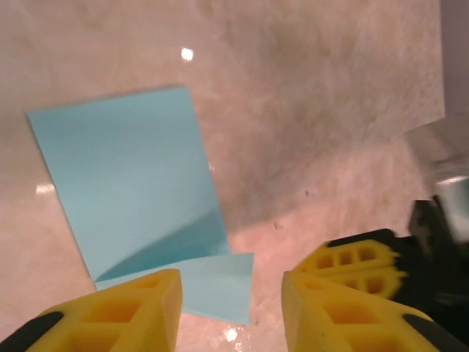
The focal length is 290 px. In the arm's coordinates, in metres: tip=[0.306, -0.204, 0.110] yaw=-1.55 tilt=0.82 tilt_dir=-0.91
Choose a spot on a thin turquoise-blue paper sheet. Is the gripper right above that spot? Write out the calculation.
Thin turquoise-blue paper sheet: at (124, 157)
Where the gripper would land: (118, 234)
Gap right in the picture ≈ 0.004 m
Gap up in the picture ≈ 0.047 m
Picture right, in the arm's axes = (cos(yaw), sin(yaw)) = (cos(-1.55), sin(-1.55)) = (0.021, -1.000)
Picture up, in the arm's axes = (-sin(yaw), cos(yaw)) = (1.000, 0.021)
Move = gap right × picture right + gap up × picture up = 0.004 × (0.021, -1.000) + 0.047 × (1.000, 0.021) = (0.047, -0.003) m
New position = tip + move = (0.306, -0.204) + (0.047, -0.003) = (0.353, -0.207) m
Length of the move = √(0.047² + (-0.003)²) = 0.047 m
Lined up (within 0.02 m)? 0.047 ≥ 0.02, so no
